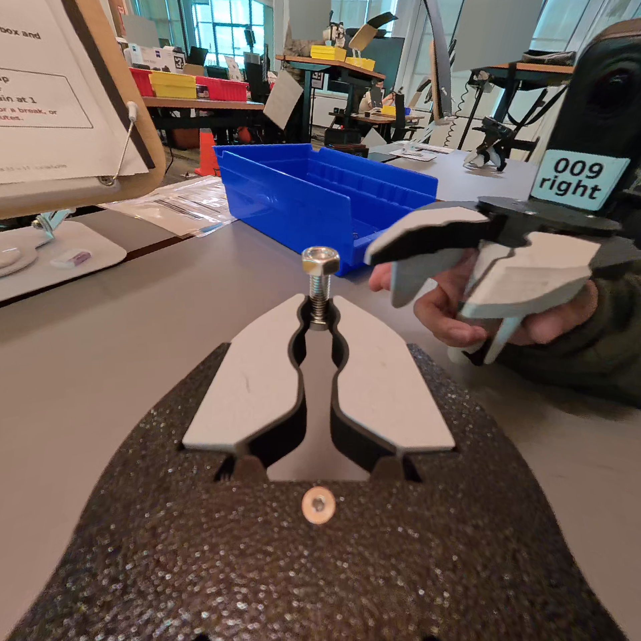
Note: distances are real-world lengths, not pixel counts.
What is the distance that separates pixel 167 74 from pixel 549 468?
2.10m

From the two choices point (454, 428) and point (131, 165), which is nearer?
point (454, 428)

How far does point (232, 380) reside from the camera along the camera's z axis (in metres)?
0.08

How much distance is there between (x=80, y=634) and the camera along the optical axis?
0.118ft

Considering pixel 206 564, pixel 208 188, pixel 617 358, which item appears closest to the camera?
pixel 206 564

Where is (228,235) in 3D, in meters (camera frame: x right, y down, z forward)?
(-0.144, -0.133, 0.418)

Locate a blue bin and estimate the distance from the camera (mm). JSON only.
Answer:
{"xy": [294, 208], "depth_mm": 347}

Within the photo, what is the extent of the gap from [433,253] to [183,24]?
733.4 cm

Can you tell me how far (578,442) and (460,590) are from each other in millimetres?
245

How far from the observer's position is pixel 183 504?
0.160 ft

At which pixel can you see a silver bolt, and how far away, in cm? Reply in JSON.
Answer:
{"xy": [319, 277], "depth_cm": 11.6}

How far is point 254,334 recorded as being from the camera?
0.321ft

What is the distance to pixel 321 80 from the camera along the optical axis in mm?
3619

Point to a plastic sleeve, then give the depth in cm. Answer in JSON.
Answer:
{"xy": [180, 204], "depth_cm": 49.3}

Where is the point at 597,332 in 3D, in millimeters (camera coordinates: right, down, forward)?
(209, 9, 203)

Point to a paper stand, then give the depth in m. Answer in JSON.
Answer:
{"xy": [52, 104], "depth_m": 0.220}

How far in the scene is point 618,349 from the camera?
0.666 ft

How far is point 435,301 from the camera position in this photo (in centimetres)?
20.0

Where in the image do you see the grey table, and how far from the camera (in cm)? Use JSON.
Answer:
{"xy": [139, 329], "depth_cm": 24.8}

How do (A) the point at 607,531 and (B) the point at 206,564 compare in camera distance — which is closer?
(B) the point at 206,564

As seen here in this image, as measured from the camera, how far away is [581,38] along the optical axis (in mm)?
4309

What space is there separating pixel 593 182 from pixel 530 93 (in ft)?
21.56
